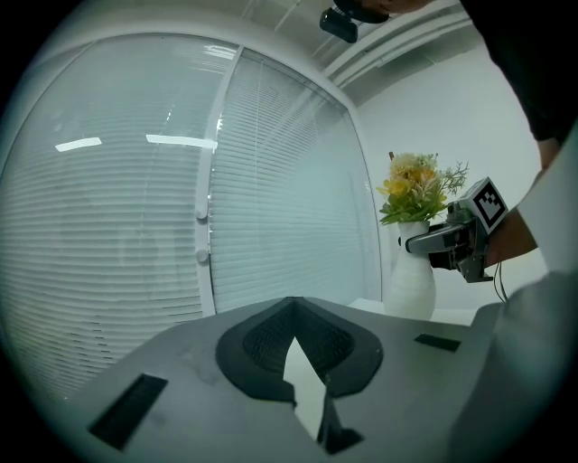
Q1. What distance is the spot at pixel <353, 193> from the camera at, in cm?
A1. That's 78.8 centimeters.

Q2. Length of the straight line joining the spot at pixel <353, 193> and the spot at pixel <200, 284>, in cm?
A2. roughly 87.5 centimeters

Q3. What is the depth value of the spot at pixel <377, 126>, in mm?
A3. About 1014 millimeters from the camera.

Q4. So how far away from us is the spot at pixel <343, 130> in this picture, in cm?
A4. Roughly 88.4 centimeters.

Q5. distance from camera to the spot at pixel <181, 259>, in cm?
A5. Looks like 28.1 centimeters.

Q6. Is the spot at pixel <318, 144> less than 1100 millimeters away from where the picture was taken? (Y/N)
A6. Y.

